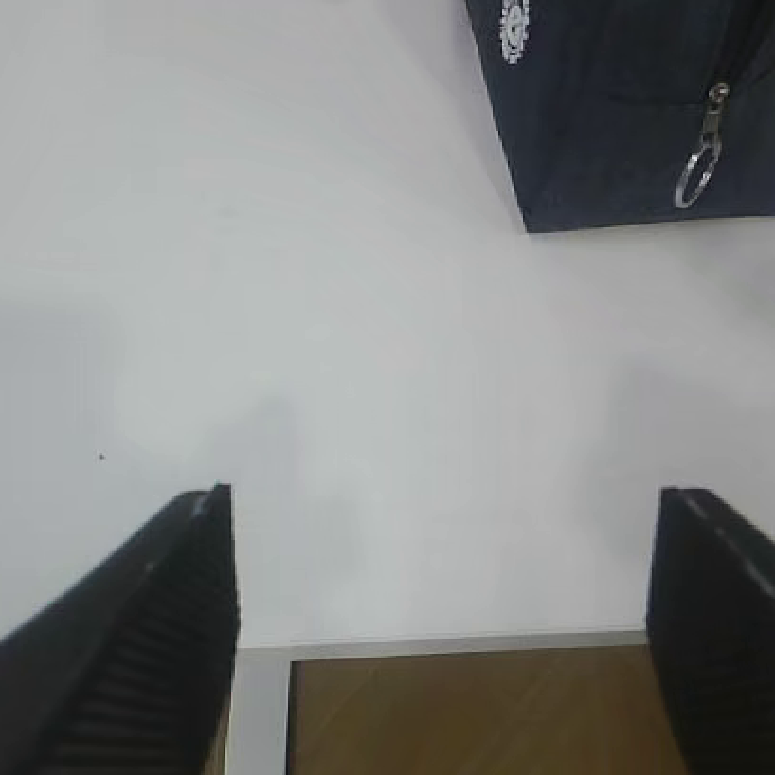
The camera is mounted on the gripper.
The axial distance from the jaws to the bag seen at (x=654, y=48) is 9.8 inches.
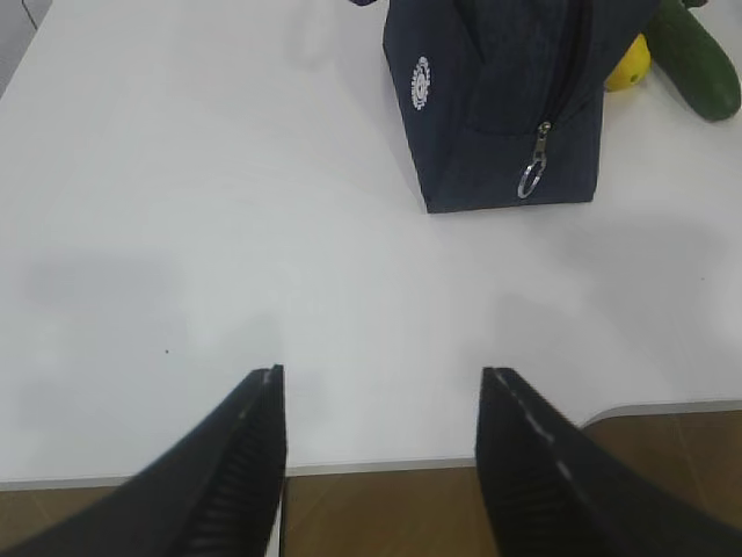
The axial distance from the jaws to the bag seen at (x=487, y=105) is 10.0 inches.
